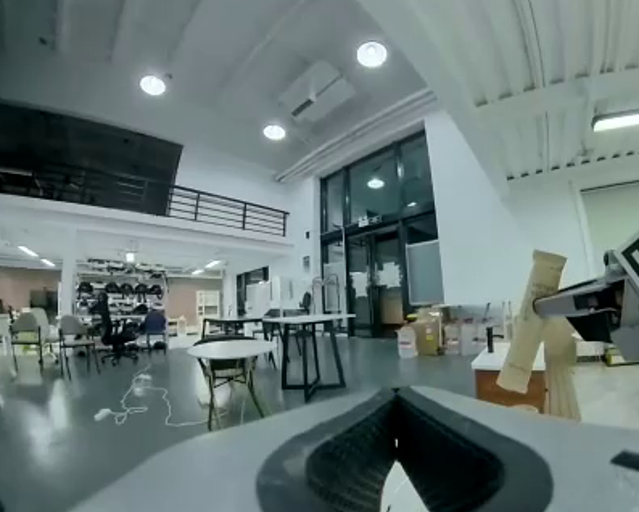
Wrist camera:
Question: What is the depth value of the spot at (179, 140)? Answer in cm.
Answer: 582.8 cm

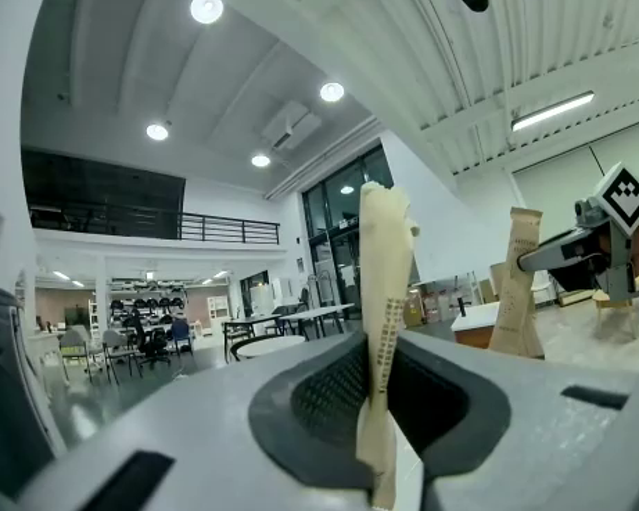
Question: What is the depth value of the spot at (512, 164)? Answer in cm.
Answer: 267.4 cm

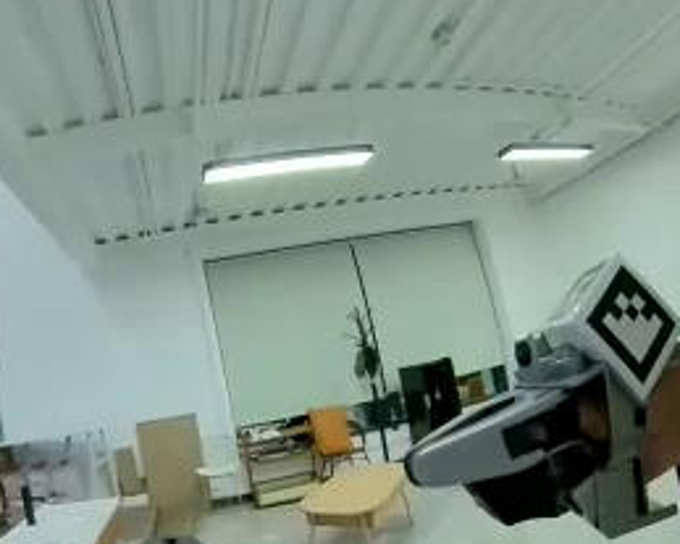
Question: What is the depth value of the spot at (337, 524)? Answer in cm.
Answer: 202.2 cm

